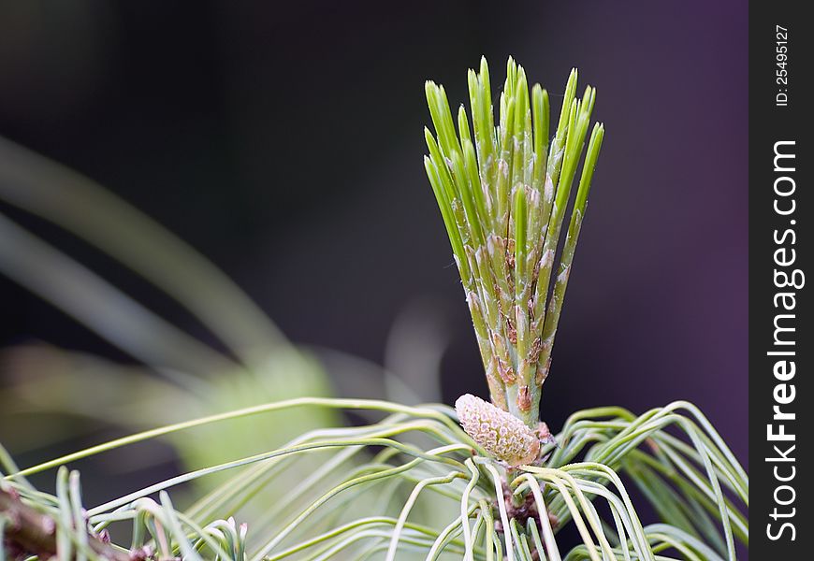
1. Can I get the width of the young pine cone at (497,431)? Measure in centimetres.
roughly 0.9 cm
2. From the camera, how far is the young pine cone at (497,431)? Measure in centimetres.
roughly 22.4 cm
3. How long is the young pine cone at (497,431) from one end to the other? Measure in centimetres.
roughly 2.0 cm
